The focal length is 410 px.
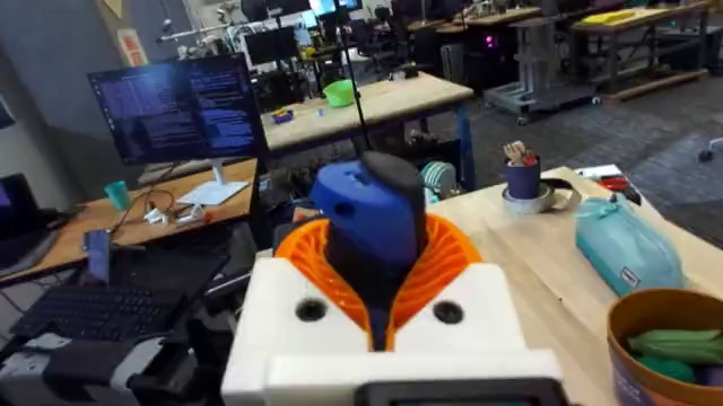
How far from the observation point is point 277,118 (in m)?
2.482

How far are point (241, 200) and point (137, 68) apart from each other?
0.588m

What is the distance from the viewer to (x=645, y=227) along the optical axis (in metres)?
0.582

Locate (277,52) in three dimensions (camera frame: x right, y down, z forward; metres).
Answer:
(-0.857, -1.392, 3.968)

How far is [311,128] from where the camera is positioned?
7.347 feet

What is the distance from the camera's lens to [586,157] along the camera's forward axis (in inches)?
110.60

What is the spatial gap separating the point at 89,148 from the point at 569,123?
3.647 meters

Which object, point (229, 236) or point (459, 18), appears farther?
point (459, 18)

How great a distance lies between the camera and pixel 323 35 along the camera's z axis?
477.8cm

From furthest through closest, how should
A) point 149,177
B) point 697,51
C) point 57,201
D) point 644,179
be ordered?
point 697,51 → point 57,201 → point 644,179 → point 149,177

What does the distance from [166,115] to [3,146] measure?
1.728 metres

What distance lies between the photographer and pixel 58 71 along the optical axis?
265.6 cm

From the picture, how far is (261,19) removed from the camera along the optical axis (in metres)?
4.313

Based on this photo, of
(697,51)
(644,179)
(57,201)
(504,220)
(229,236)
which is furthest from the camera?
(697,51)

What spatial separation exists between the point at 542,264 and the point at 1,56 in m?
3.330

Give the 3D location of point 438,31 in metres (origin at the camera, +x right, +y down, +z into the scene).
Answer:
(0.823, -1.895, 4.704)

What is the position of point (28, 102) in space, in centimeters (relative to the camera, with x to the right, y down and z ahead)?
(-229.9, -64.8, 280.7)

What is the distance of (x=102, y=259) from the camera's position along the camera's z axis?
1.011 meters

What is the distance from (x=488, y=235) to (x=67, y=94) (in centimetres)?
302.4

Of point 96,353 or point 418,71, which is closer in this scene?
point 96,353

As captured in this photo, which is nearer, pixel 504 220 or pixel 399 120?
pixel 504 220

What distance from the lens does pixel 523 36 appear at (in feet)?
12.398

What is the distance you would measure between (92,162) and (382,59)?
3.495 m
